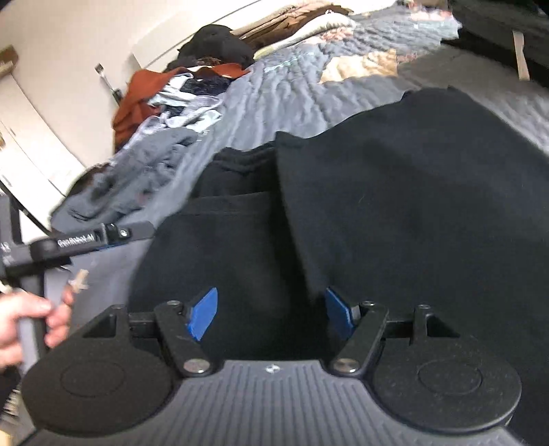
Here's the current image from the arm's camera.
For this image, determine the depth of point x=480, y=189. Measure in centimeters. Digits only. 13.8
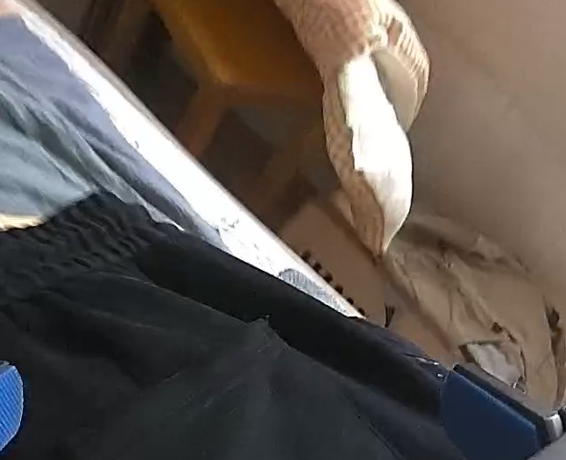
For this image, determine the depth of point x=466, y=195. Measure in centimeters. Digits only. 114.9
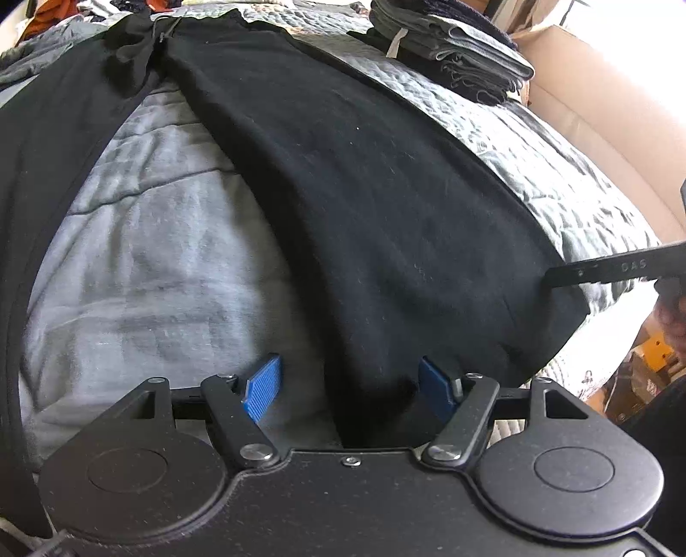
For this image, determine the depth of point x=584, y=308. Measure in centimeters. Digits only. 23.1
